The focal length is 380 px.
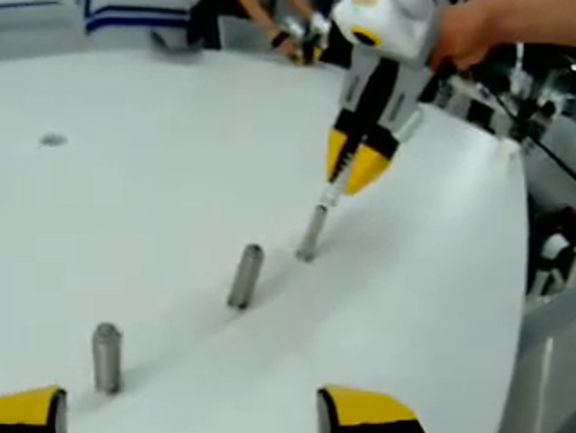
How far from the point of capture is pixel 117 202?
14.17 inches

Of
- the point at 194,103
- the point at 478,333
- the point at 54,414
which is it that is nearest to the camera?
the point at 54,414

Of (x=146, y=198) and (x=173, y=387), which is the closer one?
(x=173, y=387)

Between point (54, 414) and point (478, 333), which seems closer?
point (54, 414)

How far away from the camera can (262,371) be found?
0.248m

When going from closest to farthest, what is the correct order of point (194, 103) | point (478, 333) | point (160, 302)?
point (160, 302)
point (478, 333)
point (194, 103)

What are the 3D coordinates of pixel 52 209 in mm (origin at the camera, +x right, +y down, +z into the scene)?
(-224, -7, 316)

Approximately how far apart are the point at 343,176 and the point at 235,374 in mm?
196

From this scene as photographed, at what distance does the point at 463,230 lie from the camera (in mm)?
547

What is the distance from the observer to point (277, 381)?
0.244 metres

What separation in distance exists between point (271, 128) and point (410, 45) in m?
0.438

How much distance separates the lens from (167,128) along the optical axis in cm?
55.8

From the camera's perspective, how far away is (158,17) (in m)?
2.225

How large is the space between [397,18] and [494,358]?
1.033 ft

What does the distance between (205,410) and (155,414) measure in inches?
1.22

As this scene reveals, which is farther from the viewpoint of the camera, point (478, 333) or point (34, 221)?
point (478, 333)

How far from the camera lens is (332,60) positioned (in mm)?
2308

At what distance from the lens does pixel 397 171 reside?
67.9cm

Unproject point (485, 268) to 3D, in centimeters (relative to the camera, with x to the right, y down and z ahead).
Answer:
(27.4, 6.8, 46.9)

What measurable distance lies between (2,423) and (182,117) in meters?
0.606

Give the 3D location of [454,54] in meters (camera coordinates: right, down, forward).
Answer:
(0.163, -0.143, 0.308)

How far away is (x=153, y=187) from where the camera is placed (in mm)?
403

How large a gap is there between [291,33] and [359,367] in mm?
1382
